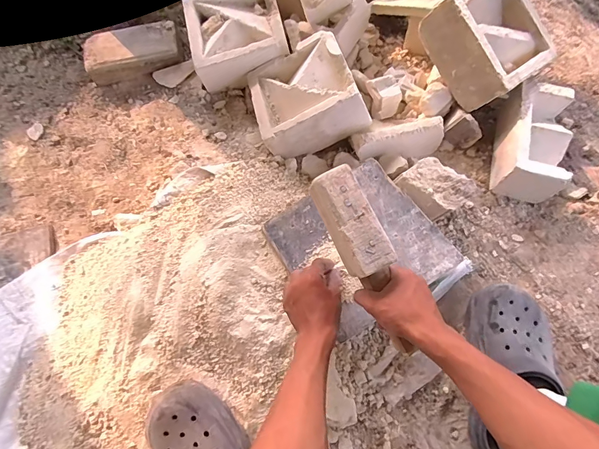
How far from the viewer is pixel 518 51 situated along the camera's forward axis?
69.7cm

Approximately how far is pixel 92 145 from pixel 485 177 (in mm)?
829

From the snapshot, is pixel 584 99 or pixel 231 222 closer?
pixel 231 222

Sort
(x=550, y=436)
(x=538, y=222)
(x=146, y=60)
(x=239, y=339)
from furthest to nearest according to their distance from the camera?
(x=146, y=60) > (x=538, y=222) > (x=239, y=339) > (x=550, y=436)

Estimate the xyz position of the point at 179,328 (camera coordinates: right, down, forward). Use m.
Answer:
(-0.186, 0.161, 0.574)

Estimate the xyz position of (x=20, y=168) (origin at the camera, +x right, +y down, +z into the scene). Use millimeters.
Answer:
(-597, -121, 790)

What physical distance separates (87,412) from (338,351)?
15.58 inches

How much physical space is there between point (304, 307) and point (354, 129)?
0.379 metres

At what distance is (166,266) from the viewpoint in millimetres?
628

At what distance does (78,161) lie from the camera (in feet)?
2.577

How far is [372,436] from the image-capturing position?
1.916ft

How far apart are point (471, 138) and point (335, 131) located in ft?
0.901

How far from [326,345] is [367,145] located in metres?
0.386

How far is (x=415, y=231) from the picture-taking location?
624 millimetres

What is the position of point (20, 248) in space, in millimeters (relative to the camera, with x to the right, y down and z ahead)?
(-534, 46, 707)

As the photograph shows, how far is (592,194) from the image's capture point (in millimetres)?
699

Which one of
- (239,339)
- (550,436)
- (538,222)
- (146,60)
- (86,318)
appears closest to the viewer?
(550,436)

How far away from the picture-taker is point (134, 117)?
0.821 meters

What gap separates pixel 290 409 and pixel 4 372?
546mm

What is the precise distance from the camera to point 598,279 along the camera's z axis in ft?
2.136

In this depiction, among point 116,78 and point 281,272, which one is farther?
point 116,78

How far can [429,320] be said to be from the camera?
1.382 ft

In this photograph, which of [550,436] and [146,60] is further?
[146,60]
